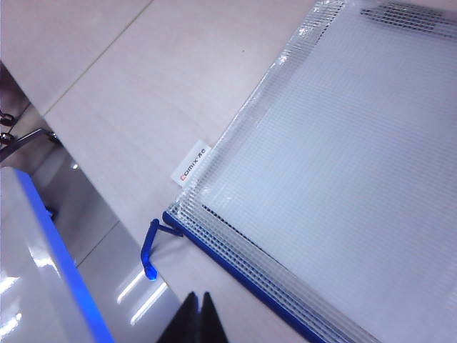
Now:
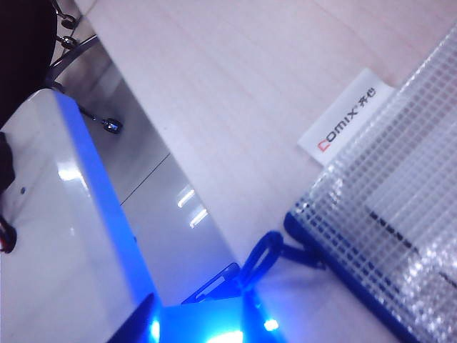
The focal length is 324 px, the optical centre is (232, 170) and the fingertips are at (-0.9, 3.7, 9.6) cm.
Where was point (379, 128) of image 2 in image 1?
[205, 166]
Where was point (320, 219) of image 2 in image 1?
[181, 213]
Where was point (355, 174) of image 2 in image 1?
[197, 189]
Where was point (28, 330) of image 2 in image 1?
out of view
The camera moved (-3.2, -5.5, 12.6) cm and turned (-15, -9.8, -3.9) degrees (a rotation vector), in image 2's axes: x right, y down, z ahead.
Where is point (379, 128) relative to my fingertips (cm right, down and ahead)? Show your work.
Match in image 1: (205, 166)
Lens distortion: small
With the camera's turn undone = (205, 166) rotated by (15, 9.8, 3.9) degrees = (264, 79)
Disparity in x = 264 - 379 = -115 px
Pixels from centre = 264 - 232 = 32 px
Depth = (focal length * move right - pixels from centre * move ahead) / disparity = (324 * (-3.2) - 32 * 12.6) / (-115) = (-1036.8 - 403.2) / (-115) = -1440 / (-115) = 12.5 cm
Right of the camera = (x - centre x) * depth / focal length = (379 - 232) * 12.5 / 324 = 5.7 cm
Down from the camera = (y - centre y) * depth / focal length = (128 - 170) * 12.5 / 324 = -1.6 cm
From the fingertips = (right, down, depth) - fingertips = (5.7, -1.6, 12.5) - (-0.9, 3.7, 9.6) = (6.6, -5.3, 2.9) cm
Between the fingers? no
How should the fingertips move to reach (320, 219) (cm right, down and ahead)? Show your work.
Match in image 1: (181, 213)
Lens distortion: small
With the camera's turn undone = (181, 213) rotated by (15, 9.8, 3.9) degrees = (237, 126)
Disparity in y = 126 - 219 = -93 px
Pixels from centre = 126 - 170 = -44 px
Depth = (focal length * move down - pixels from centre * move ahead) / disparity = (324 * (-5.5) - (-44) * 12.6) / (-93) = (-1782 - (-554.4)) / (-93) = -1227.6 / (-93) = 13.2 cm
Right of the camera = (x - centre x) * depth / focal length = (320 - 232) * 13.2 / 324 = 3.6 cm
Down from the camera = (y - centre y) * depth / focal length = (219 - 170) * 13.2 / 324 = 2.0 cm
From the fingertips = (right, down, depth) - fingertips = (3.6, 2.0, 13.2) - (-0.9, 3.7, 9.6) = (4.5, -1.7, 3.6) cm
Between the fingers? no
